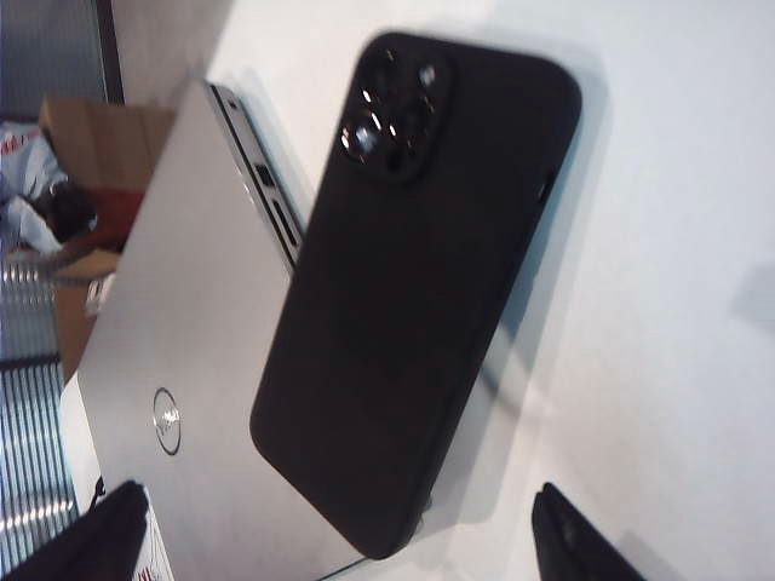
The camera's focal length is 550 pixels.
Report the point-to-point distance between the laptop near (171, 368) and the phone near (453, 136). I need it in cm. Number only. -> 23.0
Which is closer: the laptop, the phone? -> phone
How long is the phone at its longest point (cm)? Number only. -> 16.0
